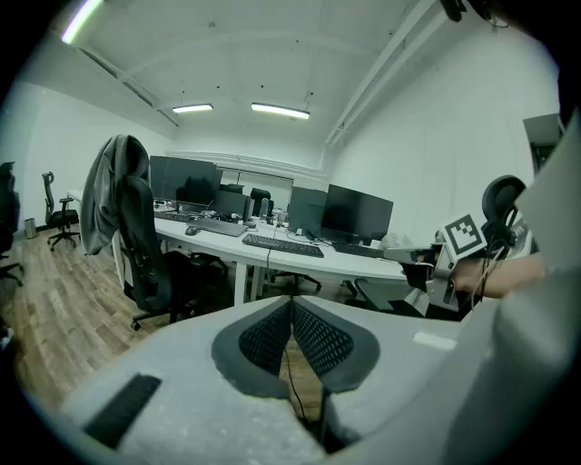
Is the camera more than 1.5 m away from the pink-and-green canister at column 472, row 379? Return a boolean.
This photo doesn't show any pink-and-green canister.
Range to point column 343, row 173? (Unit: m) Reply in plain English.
2.90 m, roughly.
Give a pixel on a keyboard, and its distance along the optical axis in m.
column 282, row 246, 0.72 m
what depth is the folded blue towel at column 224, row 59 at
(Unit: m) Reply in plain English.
I don't see the folded blue towel anywhere in the frame.
